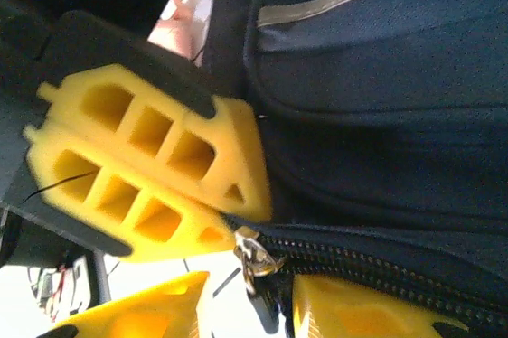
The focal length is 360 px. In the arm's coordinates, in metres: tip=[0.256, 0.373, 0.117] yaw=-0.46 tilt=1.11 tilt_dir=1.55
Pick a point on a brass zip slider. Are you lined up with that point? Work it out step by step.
Brass zip slider: pixel (258, 265)
Spot straight below the gripper: (250, 288)
Gap right in the picture ≈ 0.007 m
Gap up in the picture ≈ 0.004 m
Picture right, in the arm's axes = (cos(yaw), sin(yaw)) = (cos(-0.46), sin(-0.46)) = (0.896, -0.444)
Picture up, in the arm's axes = (-sin(yaw), cos(yaw)) = (0.444, 0.896)
Move = gap right × picture right + gap up × picture up = 0.007 × (0.896, -0.444) + 0.004 × (0.444, 0.896) = (0.008, 0.000) m
Target = tip + move = (0.256, 0.373) + (0.008, 0.000) = (0.264, 0.373) m
Distance to move = √(0.008² + 0.000²) = 0.008 m
Lined up (within 0.02 m)? 0.008 < 0.02, so yes
